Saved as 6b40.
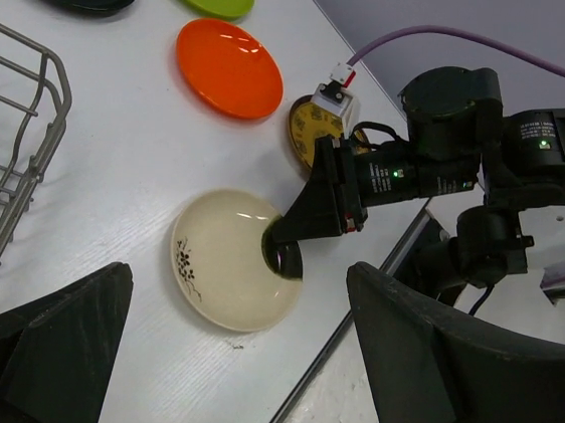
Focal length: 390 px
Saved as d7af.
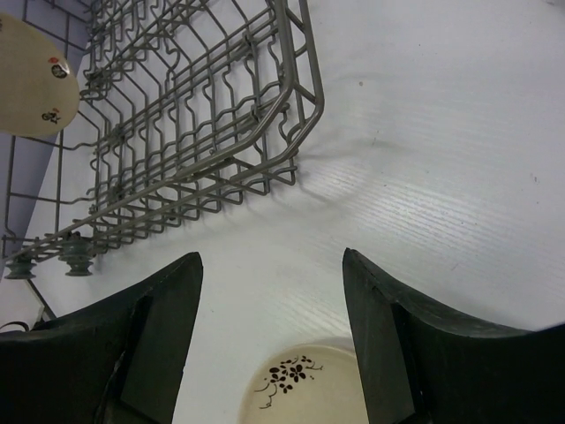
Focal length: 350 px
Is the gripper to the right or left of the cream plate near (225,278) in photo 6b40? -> right
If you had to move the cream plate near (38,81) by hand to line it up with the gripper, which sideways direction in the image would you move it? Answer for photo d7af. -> right
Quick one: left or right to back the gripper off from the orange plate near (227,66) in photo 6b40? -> right
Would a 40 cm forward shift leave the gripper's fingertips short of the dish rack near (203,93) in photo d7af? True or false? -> false
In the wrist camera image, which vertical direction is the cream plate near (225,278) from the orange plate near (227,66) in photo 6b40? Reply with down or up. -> down
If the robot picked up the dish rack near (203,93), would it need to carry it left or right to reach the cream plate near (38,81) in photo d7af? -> left
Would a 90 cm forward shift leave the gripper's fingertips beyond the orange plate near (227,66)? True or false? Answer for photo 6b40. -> true
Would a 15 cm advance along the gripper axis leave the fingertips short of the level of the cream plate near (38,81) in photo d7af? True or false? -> true
